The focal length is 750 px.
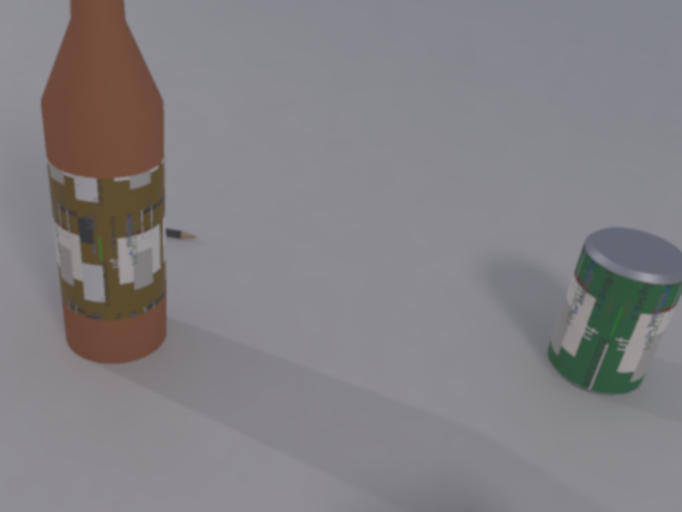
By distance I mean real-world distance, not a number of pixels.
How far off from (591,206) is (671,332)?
23.4cm

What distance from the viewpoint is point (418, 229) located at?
772 millimetres

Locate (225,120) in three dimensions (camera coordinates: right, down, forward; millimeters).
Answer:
(-147, -173, 962)

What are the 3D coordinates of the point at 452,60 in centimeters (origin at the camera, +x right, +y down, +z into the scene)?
(18.8, -33.0, 129.7)

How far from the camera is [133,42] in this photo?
1.504 feet

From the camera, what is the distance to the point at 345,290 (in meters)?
0.661

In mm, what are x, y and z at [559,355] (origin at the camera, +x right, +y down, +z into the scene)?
(168, 77, 587)

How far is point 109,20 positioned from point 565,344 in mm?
394

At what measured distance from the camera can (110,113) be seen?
44.8 centimetres

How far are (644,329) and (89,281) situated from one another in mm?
390

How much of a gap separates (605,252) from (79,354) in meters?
0.387

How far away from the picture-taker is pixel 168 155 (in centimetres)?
85.5

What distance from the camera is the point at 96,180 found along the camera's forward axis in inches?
18.31

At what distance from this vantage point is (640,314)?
0.536 meters

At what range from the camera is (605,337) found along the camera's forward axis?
0.552 m

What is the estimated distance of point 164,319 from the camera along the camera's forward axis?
22.21 inches
